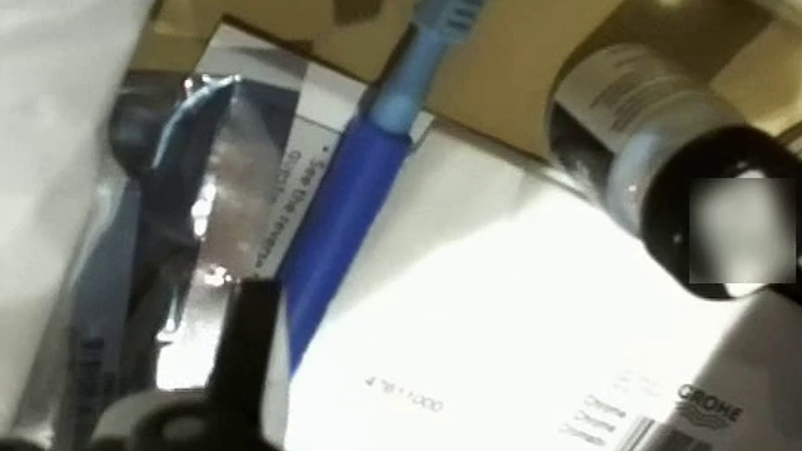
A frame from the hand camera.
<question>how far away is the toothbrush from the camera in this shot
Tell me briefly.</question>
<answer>20.1 centimetres from the camera.</answer>
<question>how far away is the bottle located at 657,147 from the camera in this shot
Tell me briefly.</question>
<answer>19.1 centimetres from the camera.</answer>
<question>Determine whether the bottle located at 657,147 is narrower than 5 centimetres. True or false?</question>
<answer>True.</answer>
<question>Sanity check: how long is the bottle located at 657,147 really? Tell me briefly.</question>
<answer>Probably 5.7 centimetres.</answer>
